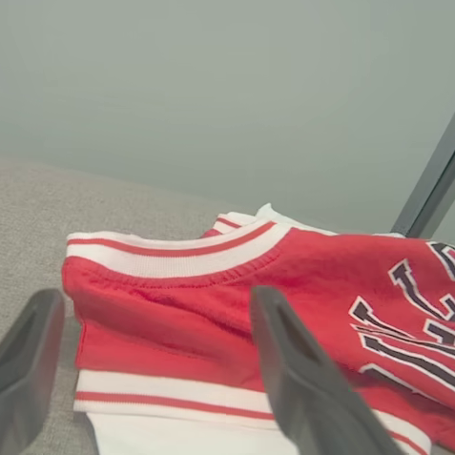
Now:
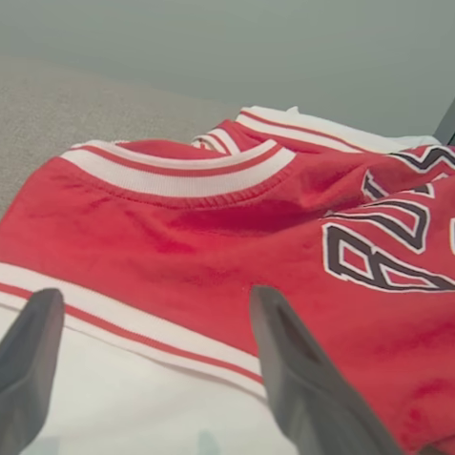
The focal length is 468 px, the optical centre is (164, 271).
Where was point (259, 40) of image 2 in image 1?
[233, 128]
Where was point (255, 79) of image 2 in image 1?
[230, 163]
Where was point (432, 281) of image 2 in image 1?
moved
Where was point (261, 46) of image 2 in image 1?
[235, 133]
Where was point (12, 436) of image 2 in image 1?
on the gripper
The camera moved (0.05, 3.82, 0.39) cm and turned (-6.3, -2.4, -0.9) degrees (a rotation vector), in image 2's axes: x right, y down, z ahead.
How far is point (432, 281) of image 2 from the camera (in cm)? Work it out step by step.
In image 1: it moved, so can't triangulate
Depth by eye ≈ 20.1 cm
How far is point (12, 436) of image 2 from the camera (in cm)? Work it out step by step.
In image 1: it moves with the camera, so can't triangulate
Depth by eye ≈ 7.5 cm
